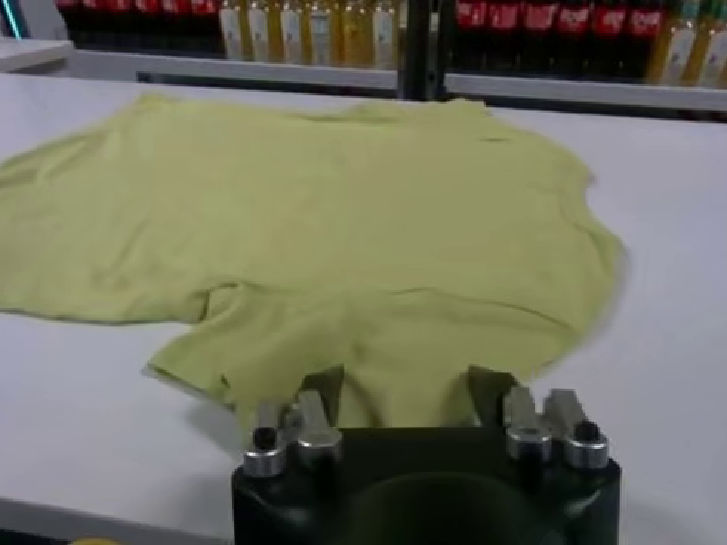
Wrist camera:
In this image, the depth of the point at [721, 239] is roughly 33.0 centimeters.
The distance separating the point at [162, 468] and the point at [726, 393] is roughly 25.7 centimeters.
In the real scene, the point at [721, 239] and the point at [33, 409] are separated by 42.5 centimeters, point to point.
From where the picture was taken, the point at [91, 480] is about 20.1 centimeters away.
